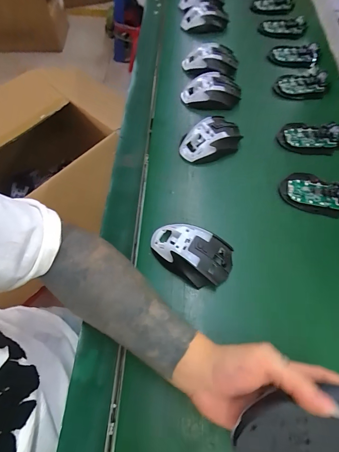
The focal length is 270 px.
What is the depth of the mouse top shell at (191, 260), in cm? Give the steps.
Endpoints: (155, 230), (228, 278)
Physical size ≈ 12.0 cm
Size in pixels = sqrt((228 - 155)^2 + (278 - 230)^2) = 87 px
Depth = focal length * physical size / size in pixels = 270 * 12.0 / 87 = 37.2 cm
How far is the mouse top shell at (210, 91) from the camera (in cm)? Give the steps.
Endpoints: (180, 94), (241, 95)
Physical size ≈ 12.0 cm
Size in pixels = sqrt((241 - 180)^2 + (95 - 94)^2) = 61 px
Depth = focal length * physical size / size in pixels = 270 * 12.0 / 61 = 53.1 cm
